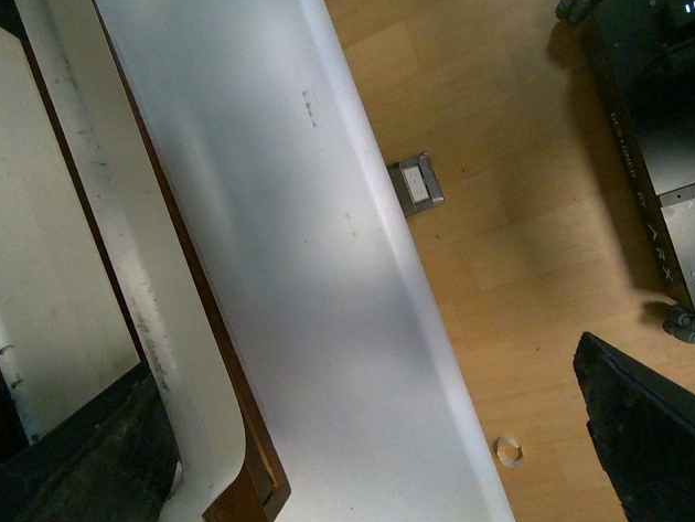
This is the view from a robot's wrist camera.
Estimate the distance that separates the surface at (x=217, y=181) and the surface at (x=281, y=182). (in inches)
Answer:
They're about 1.6 inches apart.
The surface at (x=217, y=181) vs the surface at (x=640, y=424): is the first one nearer the camera?
Answer:
no
How far away from the viewer does the surface at (x=281, y=182) sit? (in inches)
Answer:
About 10.2 inches from the camera.
Less than 2 inches between the lens and the surface at (x=215, y=492)?
Answer:
no
Between the surface at (x=640, y=424) and the surface at (x=284, y=350), how far is it? (in inches)
Answer:
It's about 8.4 inches.
For this image, determine the depth of the surface at (x=243, y=219). (in inches)
Answer:
10.5 inches or so.
Checking: how far is the surface at (x=302, y=190) from my camera right now? (in inches)
Answer:
Roughly 10.1 inches from the viewpoint.
